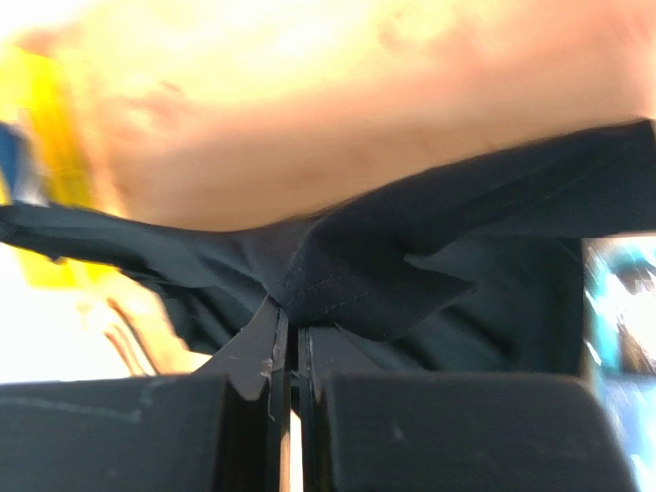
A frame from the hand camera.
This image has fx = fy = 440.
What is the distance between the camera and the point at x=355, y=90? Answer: 37.3cm
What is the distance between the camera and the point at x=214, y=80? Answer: 45.1cm
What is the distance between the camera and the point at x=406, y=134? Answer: 36.2cm
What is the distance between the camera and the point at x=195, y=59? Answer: 45.6cm
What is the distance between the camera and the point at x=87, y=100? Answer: 58.1cm
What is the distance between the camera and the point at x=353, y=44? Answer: 36.2cm
